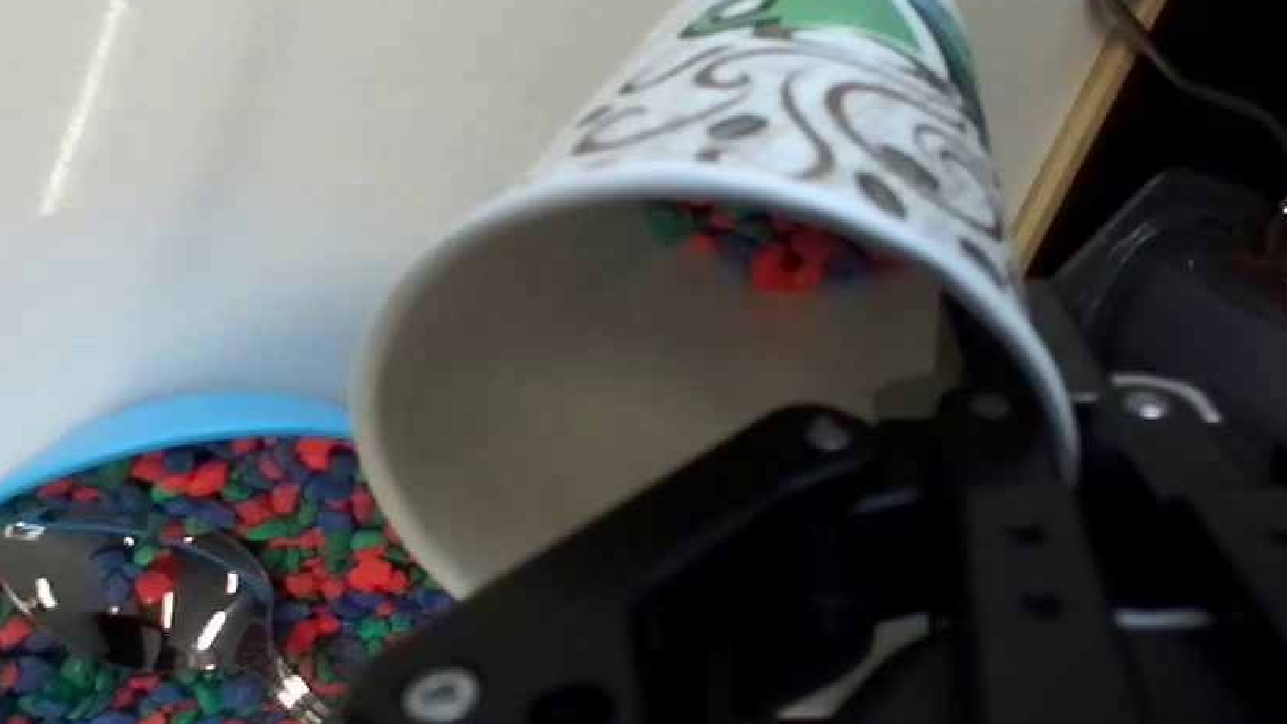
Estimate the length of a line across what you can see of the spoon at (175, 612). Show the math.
True size ~ 3.6 cm
Edges: (156, 672), (203, 533)
Size in the image = sqrt((203 - 156)**2 + (672 - 533)**2) = 147 px
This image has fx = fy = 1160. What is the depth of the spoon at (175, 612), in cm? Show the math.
Distance from the camera = focal length * true size / size in the image = 1160 * 3.6 / 147 = 28.4 cm
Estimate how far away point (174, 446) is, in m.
0.23
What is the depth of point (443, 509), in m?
0.15
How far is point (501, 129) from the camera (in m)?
0.30
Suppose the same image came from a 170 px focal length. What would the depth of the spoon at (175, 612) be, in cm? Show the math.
Distance from the camera = focal length * true size / size in the image = 170 * 3.6 / 147 = 4.2 cm
